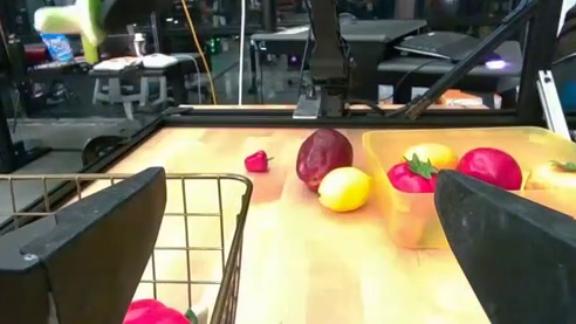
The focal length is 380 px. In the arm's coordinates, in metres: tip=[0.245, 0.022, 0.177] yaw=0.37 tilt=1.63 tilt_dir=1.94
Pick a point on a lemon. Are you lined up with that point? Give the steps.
Lemon: at (345, 183)
Going straight down, the gripper lands: below the picture
Gap right in the picture ~ 0.073 m
Gap up in the picture ~ 0.311 m
Picture right, in the arm's axes = (cos(yaw), sin(yaw)) = (cos(0.37), sin(0.37)) = (0.932, 0.362)
Picture up, in the arm's axes = (-sin(yaw), cos(yaw)) = (-0.362, 0.932)
Move = gap right * picture right + gap up * picture up = 0.073 * (0.932, 0.362) + 0.311 * (-0.362, 0.932) = (-0.045, 0.316) m
New position = tip + move = (0.245, 0.022) + (-0.045, 0.316) = (0.200, 0.338) m
Distance to move = sqrt((-0.045)**2 + 0.316**2) = 0.319 m
Lined up (within 0.02 m)? 0.319 >= 0.02, so no
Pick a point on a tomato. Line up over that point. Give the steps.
Tomato: at (489, 165)
Going straight down, the gripper lands: below the picture
Gap right in the picture ~ 0.228 m
Gap up in the picture ~ 0.286 m
Picture right, in the arm's axes = (cos(yaw), sin(yaw)) = (cos(0.37), sin(0.37)) = (0.932, 0.362)
Picture up, in the arm's axes = (-sin(yaw), cos(yaw)) = (-0.362, 0.932)
Move = gap right * picture right + gap up * picture up = 0.228 * (0.932, 0.362) + 0.286 * (-0.362, 0.932) = (0.109, 0.349) m
New position = tip + move = (0.245, 0.022) + (0.109, 0.349) = (0.354, 0.371) m
Distance to move = sqrt(0.109**2 + 0.349**2) = 0.366 m
Lined up to begin with (within 0.02 m)? 0.366 >= 0.02, so no
